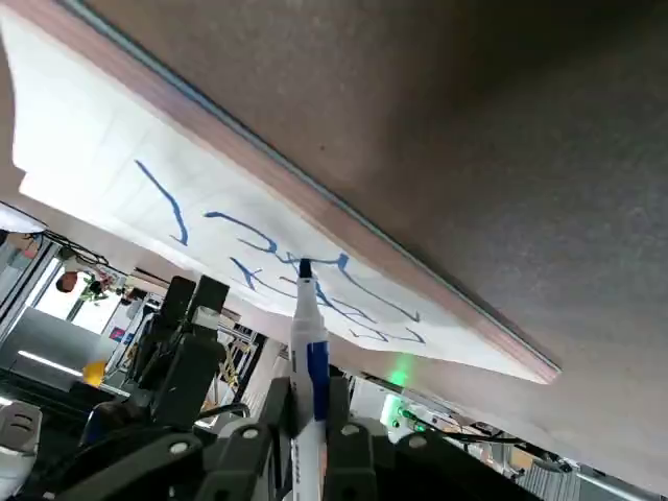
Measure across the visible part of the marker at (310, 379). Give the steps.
Physical size ~ 1.3 cm
Edge pixels: (290, 379), (328, 379)
Apparent size = 328 - 290 = 38 px
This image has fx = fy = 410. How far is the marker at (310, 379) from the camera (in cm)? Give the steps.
Depth = focal length * physical size / apparent size = 410 * 1.3 / 38 = 14.0 cm
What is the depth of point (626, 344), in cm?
11.6
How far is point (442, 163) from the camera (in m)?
0.072
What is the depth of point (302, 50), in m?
0.060
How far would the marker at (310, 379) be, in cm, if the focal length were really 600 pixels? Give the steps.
Depth = focal length * physical size / apparent size = 600 * 1.3 / 38 = 20.5 cm
